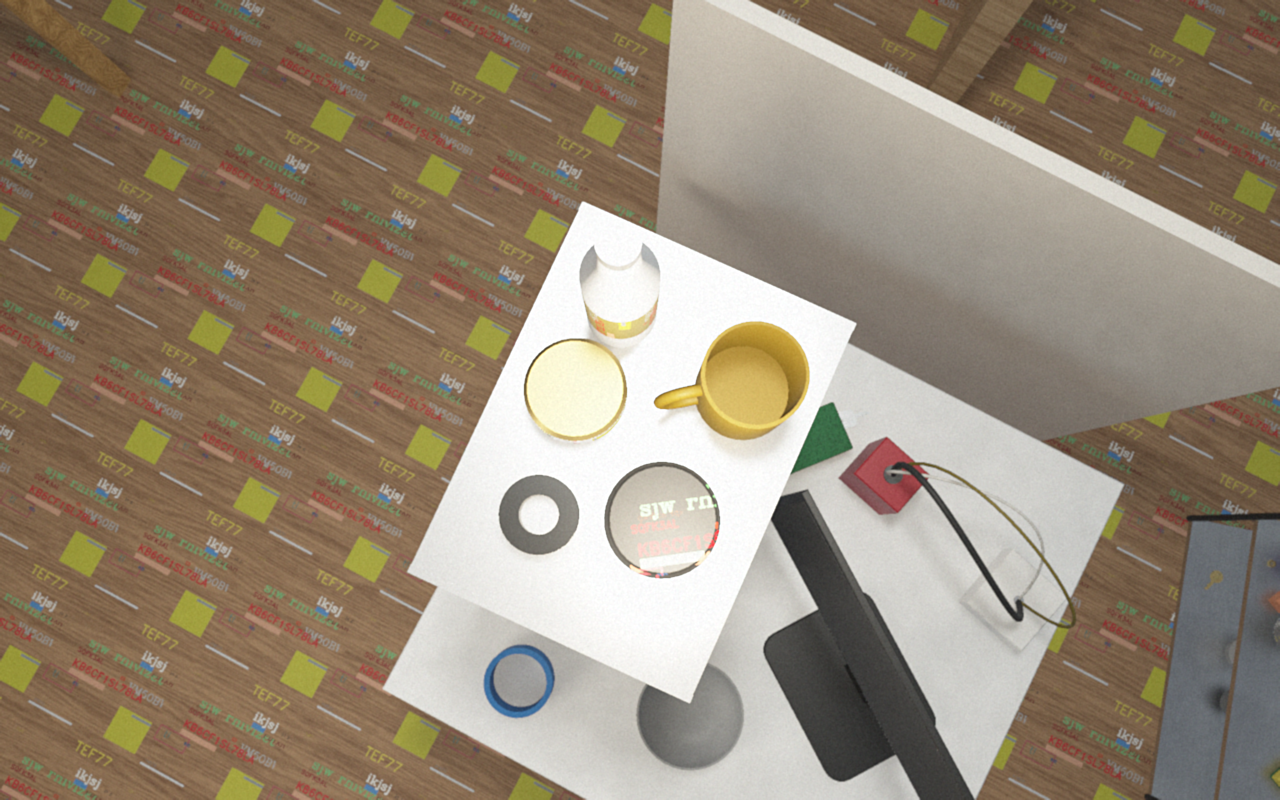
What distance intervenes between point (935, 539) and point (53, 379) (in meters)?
1.899

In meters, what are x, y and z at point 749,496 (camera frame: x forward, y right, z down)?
(0.940, 0.091, 0.080)

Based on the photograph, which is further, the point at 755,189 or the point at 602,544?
the point at 755,189

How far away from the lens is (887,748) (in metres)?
1.541

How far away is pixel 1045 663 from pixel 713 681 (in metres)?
1.138

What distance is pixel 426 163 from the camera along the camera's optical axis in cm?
250.4

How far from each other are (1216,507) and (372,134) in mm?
2001

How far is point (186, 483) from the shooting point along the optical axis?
2419mm

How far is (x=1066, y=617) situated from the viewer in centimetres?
239.6

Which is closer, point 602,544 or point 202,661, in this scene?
point 602,544

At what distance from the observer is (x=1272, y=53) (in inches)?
100.19

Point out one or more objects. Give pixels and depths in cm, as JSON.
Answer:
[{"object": "bowl", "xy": [693, 723], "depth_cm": 154.9}]

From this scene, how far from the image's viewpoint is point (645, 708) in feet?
5.036

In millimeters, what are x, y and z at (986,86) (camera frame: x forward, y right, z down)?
(2532, 773, -700)

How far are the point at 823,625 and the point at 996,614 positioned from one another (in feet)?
0.757

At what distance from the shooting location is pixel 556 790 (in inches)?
92.47

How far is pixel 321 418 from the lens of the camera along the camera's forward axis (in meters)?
2.437

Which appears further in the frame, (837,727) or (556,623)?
(837,727)
